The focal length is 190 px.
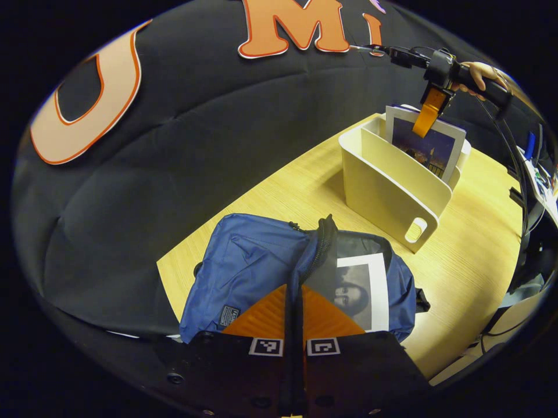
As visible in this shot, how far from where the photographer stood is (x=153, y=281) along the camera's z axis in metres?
0.462

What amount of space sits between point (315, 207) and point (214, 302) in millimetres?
344

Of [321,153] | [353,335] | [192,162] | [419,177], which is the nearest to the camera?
[353,335]

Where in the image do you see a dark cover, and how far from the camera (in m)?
(433, 151), 0.242 m

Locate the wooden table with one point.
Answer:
(475,255)

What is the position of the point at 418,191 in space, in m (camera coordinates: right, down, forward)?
(0.285, -0.043, 0.301)

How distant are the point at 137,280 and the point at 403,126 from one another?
0.811 m

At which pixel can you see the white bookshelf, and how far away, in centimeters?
(387,186), 27.3 centimeters

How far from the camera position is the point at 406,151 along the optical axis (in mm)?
295

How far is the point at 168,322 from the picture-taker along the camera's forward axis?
1.519ft

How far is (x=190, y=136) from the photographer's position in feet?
1.074

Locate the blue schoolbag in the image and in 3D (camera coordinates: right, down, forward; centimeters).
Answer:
[247, 255], at (-6.2, 10.1, 34.6)

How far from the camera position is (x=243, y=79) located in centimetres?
29.1

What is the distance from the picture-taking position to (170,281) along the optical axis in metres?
0.442

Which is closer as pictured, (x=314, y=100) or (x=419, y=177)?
(x=419, y=177)

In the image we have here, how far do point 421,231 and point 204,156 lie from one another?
1.728ft

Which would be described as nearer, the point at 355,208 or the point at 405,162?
the point at 405,162

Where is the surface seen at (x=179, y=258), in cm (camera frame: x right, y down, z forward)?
(-30.1, 16.5, 48.3)

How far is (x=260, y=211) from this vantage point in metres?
0.511

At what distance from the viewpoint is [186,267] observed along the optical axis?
0.457 metres

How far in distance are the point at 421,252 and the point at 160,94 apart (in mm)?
615

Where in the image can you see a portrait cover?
[361, 287]
